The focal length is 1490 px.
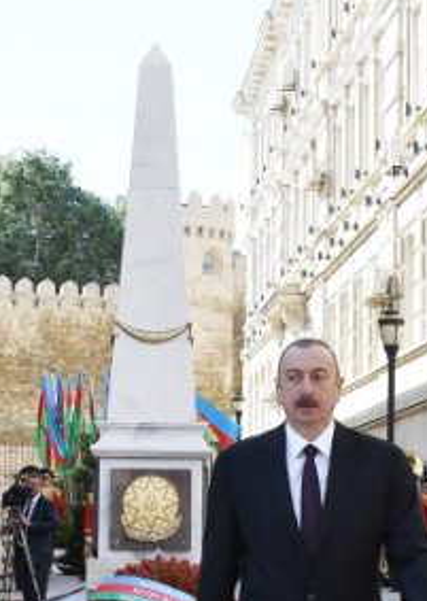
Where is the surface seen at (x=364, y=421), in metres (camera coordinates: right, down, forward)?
(3.56, 2.85, 35.04)

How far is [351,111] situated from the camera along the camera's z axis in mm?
38579

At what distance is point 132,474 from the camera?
13.4 m

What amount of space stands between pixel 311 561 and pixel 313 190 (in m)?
38.9

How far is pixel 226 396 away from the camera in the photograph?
2814 inches

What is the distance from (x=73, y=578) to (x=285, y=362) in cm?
2297

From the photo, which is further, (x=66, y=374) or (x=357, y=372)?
(x=66, y=374)

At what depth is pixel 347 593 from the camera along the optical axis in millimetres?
4349

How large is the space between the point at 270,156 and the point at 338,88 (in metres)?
13.9

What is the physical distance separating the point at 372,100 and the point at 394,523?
104ft

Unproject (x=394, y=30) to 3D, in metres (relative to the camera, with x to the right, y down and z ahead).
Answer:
(3.94, -5.87, 33.29)

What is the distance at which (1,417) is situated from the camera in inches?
2595

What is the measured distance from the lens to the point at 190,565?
37.7 feet

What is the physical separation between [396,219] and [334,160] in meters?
8.63

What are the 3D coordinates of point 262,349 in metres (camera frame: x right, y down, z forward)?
(1.72, 1.73, 52.64)

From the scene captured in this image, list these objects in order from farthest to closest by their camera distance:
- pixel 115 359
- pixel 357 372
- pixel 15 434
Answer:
pixel 15 434 > pixel 357 372 > pixel 115 359

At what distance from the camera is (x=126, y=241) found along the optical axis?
1464 cm

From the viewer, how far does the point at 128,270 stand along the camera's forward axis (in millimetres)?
14489

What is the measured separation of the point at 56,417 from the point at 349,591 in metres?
30.1

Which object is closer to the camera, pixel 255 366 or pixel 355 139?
pixel 355 139

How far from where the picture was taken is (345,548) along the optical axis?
438 cm

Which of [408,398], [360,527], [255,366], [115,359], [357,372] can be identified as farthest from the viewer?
[255,366]

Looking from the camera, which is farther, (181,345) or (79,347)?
(79,347)
